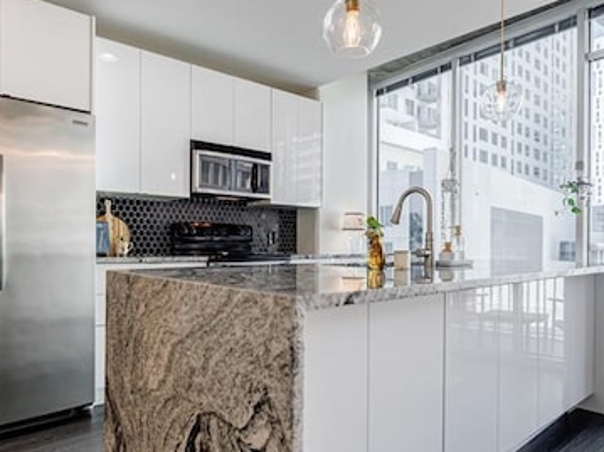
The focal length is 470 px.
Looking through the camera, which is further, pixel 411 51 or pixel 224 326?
pixel 411 51

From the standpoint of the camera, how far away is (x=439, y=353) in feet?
5.55

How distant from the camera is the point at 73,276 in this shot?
2.94 m

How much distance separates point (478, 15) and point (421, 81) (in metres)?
2.01

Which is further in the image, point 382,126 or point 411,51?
point 382,126

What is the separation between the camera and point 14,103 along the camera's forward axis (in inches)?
108

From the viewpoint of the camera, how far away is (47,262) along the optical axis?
2.84 metres

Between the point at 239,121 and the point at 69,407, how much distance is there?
2631 millimetres

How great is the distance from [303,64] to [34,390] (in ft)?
11.1

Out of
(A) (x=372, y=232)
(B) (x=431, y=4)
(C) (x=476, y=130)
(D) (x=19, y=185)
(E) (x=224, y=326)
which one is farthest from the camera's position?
(C) (x=476, y=130)

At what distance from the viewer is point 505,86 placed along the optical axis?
298cm

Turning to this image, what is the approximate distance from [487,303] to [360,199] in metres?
3.65

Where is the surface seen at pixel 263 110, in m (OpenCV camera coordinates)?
(-0.36, -1.08, 4.50)

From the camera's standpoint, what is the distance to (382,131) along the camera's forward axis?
577cm

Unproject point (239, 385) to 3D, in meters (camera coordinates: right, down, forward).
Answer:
(-0.16, 0.41, 1.20)

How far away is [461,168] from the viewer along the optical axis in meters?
4.95

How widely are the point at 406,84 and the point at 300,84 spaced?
1.33 meters

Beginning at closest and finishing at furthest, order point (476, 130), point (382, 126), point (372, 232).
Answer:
point (372, 232) < point (476, 130) < point (382, 126)

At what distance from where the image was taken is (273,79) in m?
4.92

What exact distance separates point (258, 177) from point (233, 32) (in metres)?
1.23

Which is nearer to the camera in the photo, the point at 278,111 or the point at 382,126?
the point at 278,111

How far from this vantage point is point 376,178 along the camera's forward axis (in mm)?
5764

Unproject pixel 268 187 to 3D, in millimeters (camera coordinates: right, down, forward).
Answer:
(-310, -358, 4482)
